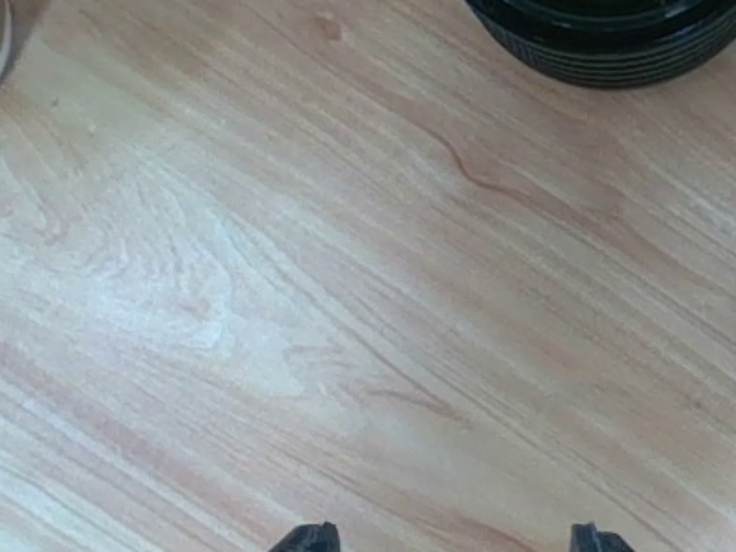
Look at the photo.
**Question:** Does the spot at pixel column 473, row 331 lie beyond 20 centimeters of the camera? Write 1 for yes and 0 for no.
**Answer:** 1

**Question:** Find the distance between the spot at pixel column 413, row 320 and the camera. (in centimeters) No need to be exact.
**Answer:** Approx. 35 centimeters

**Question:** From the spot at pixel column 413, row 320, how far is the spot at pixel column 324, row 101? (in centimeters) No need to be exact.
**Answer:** Approx. 7 centimeters

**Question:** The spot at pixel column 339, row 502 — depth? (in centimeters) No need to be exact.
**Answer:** Approx. 36 centimeters

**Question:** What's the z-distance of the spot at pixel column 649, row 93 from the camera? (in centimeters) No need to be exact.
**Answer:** Approx. 34 centimeters

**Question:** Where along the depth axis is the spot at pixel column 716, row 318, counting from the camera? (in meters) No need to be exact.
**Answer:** Approx. 0.34 meters

